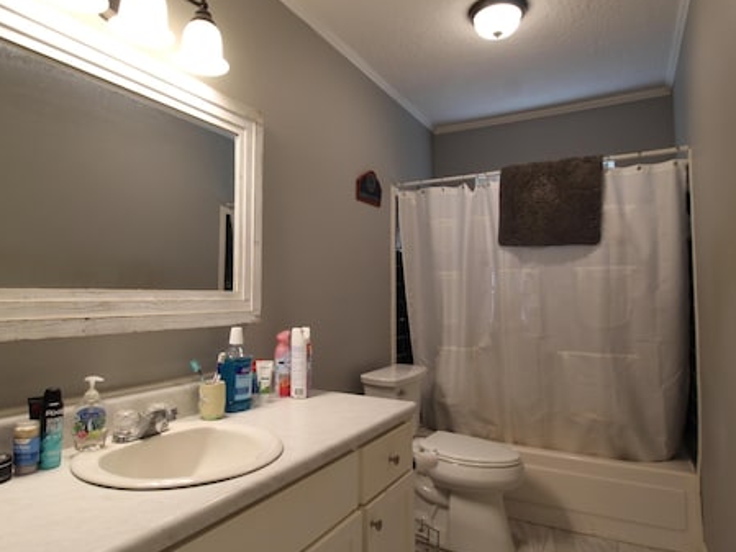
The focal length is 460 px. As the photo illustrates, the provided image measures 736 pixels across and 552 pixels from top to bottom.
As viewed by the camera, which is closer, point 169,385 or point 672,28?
point 169,385

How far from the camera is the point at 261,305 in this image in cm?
161

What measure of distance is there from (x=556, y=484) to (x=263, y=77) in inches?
86.9

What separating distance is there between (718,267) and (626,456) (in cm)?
109

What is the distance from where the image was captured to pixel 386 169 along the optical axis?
2.63 meters

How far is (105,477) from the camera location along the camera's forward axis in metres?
0.79

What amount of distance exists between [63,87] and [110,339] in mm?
631

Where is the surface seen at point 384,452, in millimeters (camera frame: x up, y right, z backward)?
(-496, 41, -1282)

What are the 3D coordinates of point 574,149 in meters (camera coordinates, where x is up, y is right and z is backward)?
(0.80, 1.29, -2.99)

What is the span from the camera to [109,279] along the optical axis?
1132mm

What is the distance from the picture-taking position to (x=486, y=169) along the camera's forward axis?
324 centimetres

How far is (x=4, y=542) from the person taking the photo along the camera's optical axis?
582 mm

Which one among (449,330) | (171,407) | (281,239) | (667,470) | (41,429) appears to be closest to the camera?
(41,429)

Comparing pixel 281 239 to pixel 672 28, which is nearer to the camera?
pixel 281 239

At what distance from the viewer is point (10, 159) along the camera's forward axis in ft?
3.10

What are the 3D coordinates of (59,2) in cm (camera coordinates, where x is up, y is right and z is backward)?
(63, -71, -100)

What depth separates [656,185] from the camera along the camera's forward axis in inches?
85.3

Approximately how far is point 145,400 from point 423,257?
1.80 meters

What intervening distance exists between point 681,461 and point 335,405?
1.75 meters

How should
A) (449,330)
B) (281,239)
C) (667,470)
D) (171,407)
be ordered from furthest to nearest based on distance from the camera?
1. (449,330)
2. (667,470)
3. (281,239)
4. (171,407)

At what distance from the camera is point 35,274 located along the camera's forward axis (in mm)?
974

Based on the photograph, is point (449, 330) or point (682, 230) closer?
point (682, 230)

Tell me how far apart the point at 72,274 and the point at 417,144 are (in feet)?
8.02
